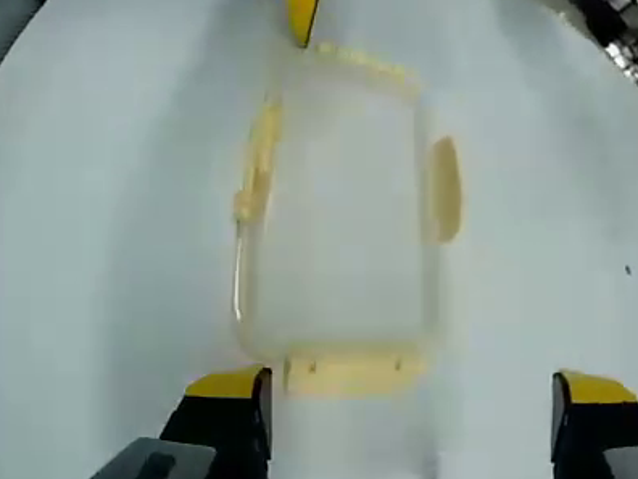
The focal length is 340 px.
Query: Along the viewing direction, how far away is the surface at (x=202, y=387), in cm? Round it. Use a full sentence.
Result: The depth of the surface at (x=202, y=387) is 10cm.
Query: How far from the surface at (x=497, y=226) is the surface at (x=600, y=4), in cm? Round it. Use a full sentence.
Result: A straight line from the surface at (x=600, y=4) to the surface at (x=497, y=226) would be 521cm long.
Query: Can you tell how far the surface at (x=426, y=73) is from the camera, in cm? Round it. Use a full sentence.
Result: The surface at (x=426, y=73) lies at roughly 23cm from the camera.
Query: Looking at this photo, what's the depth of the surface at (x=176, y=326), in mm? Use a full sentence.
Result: The z-distance from the camera to the surface at (x=176, y=326) is 142mm.
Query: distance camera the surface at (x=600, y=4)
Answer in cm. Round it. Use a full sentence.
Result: The camera is separated from the surface at (x=600, y=4) by 254cm.
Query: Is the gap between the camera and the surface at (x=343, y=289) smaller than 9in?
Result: Yes
